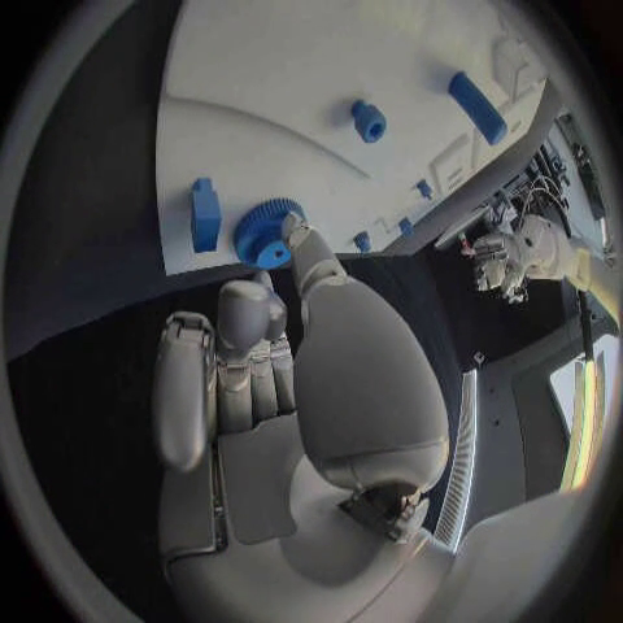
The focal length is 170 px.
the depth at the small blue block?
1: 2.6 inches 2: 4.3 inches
1
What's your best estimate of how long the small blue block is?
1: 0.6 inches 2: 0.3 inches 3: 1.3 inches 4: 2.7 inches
3
